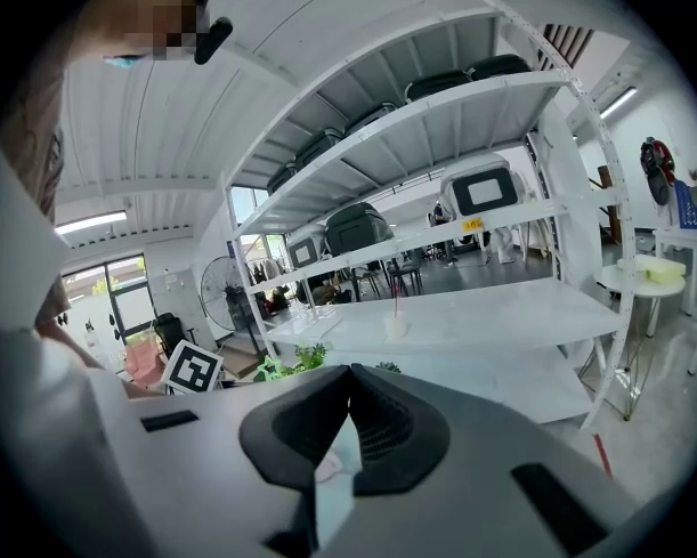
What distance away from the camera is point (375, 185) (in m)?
1.03

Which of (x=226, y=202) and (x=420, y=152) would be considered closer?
(x=420, y=152)

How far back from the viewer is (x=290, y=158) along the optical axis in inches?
43.27

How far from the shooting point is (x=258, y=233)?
1.28 metres

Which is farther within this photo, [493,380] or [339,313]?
[339,313]

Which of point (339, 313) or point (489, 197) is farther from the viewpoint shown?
point (339, 313)

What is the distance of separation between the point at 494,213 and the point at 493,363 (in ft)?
1.38

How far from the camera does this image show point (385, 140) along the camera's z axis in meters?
0.58

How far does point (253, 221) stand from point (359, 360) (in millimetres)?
985

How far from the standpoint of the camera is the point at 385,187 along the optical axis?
1072 mm

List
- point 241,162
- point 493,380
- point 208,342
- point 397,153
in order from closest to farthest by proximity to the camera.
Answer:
point 493,380
point 397,153
point 241,162
point 208,342

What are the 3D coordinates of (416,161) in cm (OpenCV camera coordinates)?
(38.2, -66.5, 82.1)

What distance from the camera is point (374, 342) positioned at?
0.70 m

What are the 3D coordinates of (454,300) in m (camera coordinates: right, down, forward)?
(0.604, 0.123, 0.880)

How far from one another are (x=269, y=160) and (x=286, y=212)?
1.439ft

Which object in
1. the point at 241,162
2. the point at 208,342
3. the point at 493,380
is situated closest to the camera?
the point at 493,380

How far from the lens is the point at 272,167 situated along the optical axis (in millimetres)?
1132

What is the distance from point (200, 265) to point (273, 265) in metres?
1.95

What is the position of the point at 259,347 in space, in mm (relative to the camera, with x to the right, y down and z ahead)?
(-1338, 1022, 2325)

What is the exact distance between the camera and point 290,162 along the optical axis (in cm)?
86.0

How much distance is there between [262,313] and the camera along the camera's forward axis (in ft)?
12.70

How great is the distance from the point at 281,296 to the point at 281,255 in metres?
1.27

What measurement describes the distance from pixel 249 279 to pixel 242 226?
42.1 cm
